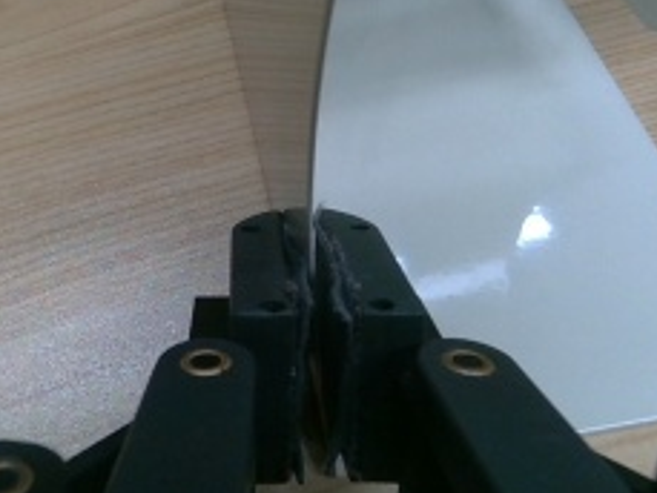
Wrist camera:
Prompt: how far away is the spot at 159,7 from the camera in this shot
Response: Approx. 5.9 inches.

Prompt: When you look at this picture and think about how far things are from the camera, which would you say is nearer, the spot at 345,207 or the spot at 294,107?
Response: The spot at 294,107.

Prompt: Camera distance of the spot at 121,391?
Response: Approx. 4.0 inches.

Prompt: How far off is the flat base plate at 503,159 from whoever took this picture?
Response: Approx. 5.5 inches.

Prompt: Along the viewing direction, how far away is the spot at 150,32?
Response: Approx. 5.7 inches.

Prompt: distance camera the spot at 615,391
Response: Approx. 4.6 inches.

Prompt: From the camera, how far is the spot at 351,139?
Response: Approx. 5.4 inches.

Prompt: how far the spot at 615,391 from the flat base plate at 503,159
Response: Approx. 2.0 inches.

